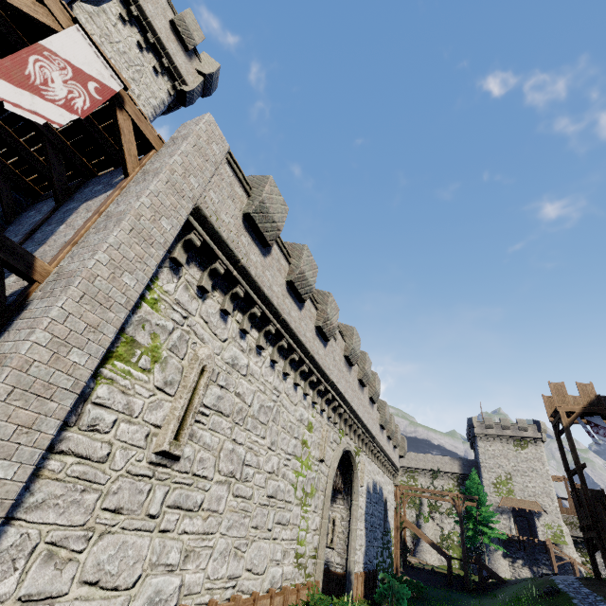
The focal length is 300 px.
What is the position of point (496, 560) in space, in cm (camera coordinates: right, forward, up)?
(2842, 4447, -3773)

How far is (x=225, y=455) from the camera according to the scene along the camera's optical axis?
7.95 m

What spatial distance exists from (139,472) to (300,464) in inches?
292

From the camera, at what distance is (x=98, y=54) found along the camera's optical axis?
6.09 meters

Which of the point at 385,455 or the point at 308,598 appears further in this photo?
the point at 385,455

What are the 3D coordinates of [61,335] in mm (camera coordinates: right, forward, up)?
(-3446, 4316, -465)

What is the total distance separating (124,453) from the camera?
5508 millimetres

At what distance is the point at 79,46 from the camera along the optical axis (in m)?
5.74

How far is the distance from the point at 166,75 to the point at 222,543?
64.7ft

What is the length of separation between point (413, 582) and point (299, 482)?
58.2 ft

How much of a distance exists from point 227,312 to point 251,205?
3.17m

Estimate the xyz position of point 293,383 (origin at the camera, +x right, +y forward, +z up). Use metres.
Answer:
(-0.39, 11.80, -3.15)

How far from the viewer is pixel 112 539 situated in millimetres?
5184

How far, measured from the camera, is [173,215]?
252 inches

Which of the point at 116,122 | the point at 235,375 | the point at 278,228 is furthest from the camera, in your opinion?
the point at 278,228

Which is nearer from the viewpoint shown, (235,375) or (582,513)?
(235,375)

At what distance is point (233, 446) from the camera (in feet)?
27.1

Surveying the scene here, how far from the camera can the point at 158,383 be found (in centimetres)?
629

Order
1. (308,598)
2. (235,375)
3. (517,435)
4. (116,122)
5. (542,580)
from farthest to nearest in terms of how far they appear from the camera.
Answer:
(517,435), (542,580), (308,598), (235,375), (116,122)

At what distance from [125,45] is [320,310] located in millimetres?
14393

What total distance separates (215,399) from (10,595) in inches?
171

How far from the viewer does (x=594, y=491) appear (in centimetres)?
2161

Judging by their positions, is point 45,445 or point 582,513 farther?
point 582,513
